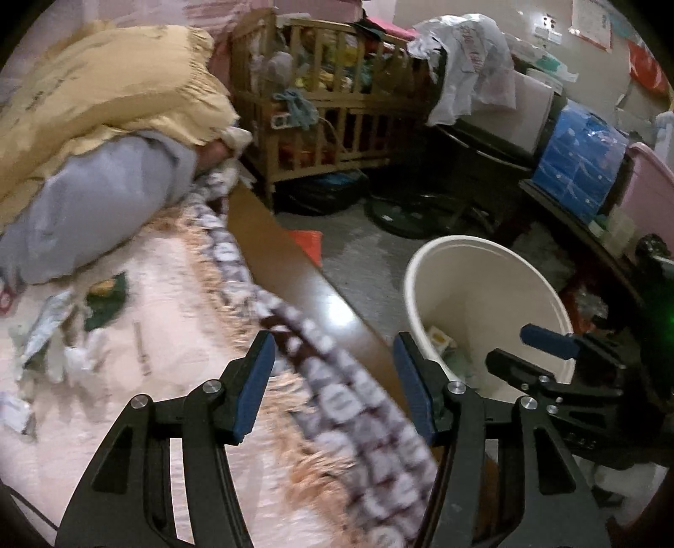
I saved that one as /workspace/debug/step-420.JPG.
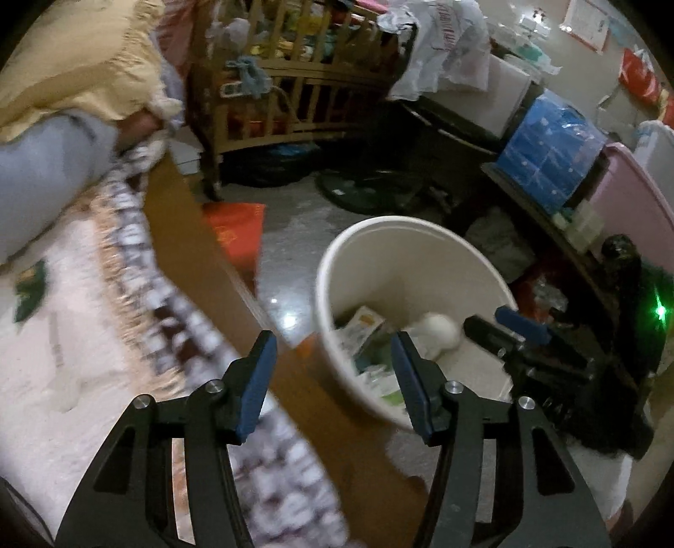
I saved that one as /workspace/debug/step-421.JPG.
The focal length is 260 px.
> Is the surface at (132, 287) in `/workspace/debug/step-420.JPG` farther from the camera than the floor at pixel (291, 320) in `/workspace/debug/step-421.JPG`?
nope
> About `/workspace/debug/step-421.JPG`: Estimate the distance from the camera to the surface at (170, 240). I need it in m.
0.227 m
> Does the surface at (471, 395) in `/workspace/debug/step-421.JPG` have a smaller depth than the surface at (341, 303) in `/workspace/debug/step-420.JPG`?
yep
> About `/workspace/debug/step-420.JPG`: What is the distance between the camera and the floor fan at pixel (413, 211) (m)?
1.186 m
